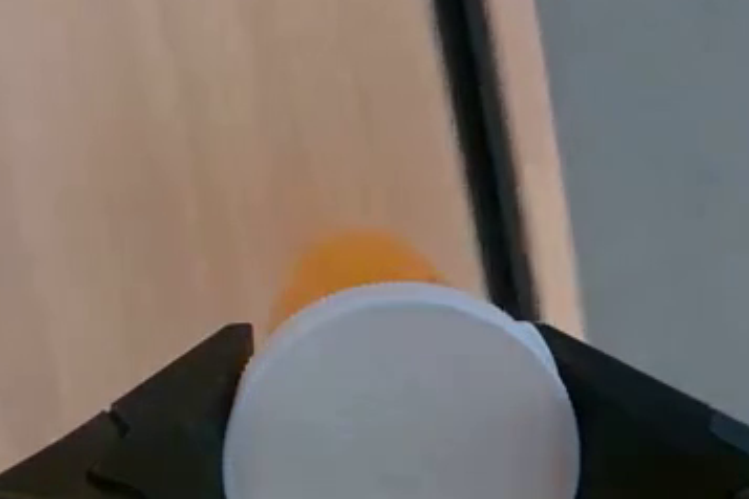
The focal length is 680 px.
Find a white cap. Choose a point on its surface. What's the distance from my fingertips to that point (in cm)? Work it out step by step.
Where the fingertips would meet: at (394, 349), depth ≈ 10.9 cm
White cap: at (403, 441), depth ≈ 8.3 cm
Ahead = object depth - fingertip depth = 8.3 - 10.9 = -2.6 cm
Right of the fingertips ≈ -0.1 cm
Down from the fingertips ≈ 0.7 cm
Total distance = √(ahead² + right² + down²) = √((-2.6)² + (-0.1)² + 0.7²) = 2.7 cm
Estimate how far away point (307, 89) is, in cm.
16.1
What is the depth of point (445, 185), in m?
0.171
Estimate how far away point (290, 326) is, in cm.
8.5
